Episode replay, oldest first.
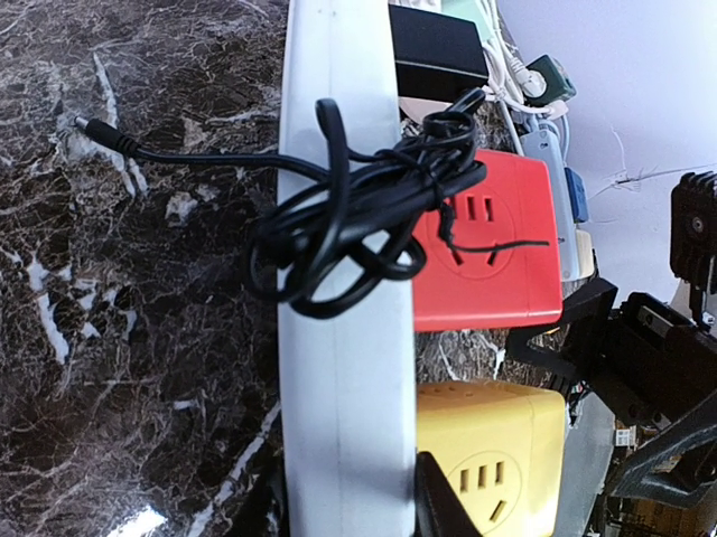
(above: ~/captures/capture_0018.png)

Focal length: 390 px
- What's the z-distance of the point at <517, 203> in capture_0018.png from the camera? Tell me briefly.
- 4.6 inches from the camera.
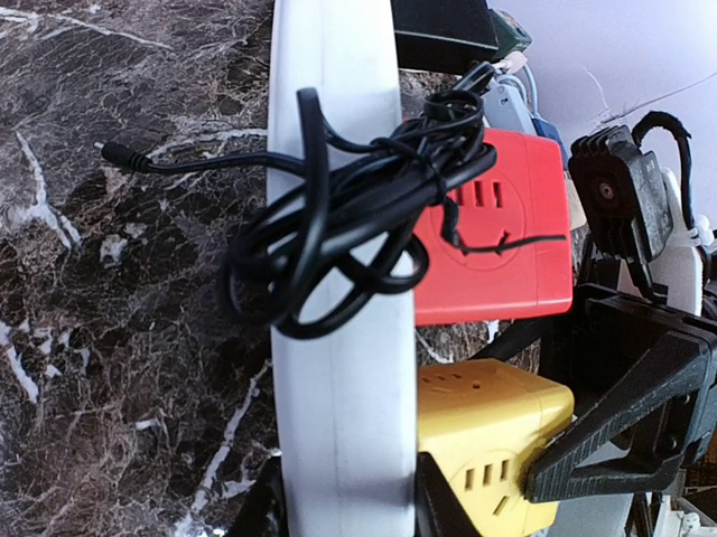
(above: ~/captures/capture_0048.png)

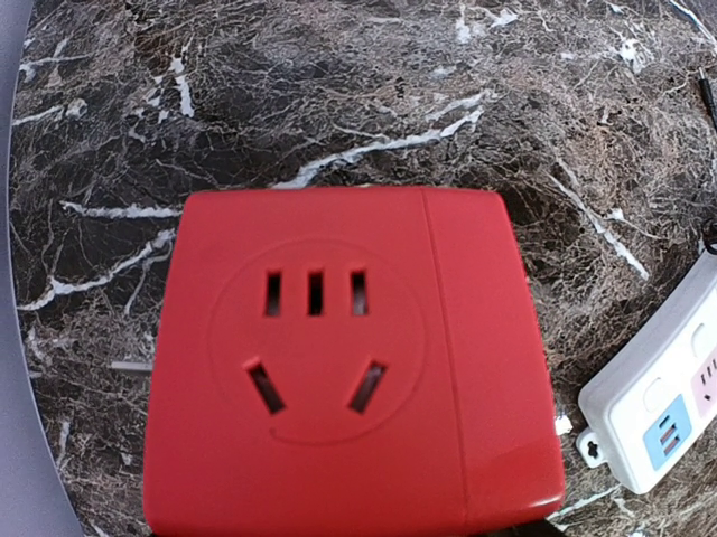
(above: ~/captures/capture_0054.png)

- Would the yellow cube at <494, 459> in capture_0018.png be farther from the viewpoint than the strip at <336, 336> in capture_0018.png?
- yep
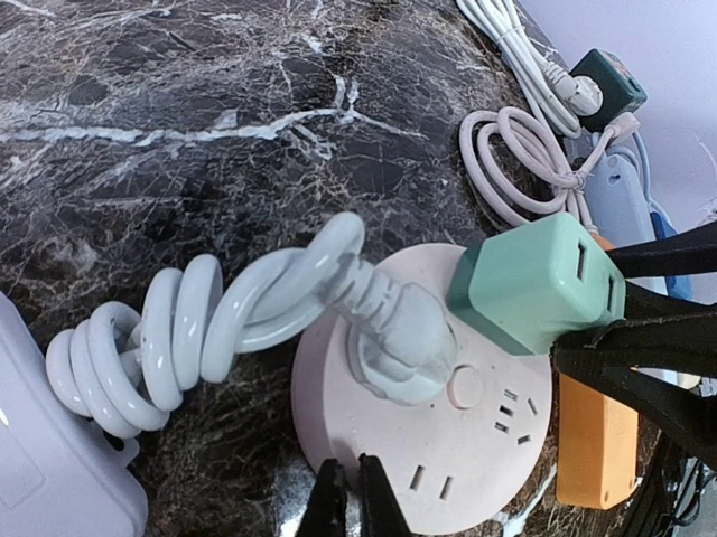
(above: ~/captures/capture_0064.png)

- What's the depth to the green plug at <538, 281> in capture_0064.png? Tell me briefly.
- 3.6 inches from the camera.
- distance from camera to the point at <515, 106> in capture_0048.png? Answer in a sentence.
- I'd estimate 13.9 inches.
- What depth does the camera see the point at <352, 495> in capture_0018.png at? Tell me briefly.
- Around 2.9 inches.
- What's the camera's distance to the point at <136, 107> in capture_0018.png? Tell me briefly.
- Estimated at 5.5 inches.
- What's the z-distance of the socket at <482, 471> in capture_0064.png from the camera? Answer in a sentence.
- It's 4.4 inches away.
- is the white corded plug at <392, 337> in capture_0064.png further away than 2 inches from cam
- yep
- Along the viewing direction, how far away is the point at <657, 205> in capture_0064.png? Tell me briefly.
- Somewhere near 11.7 inches.
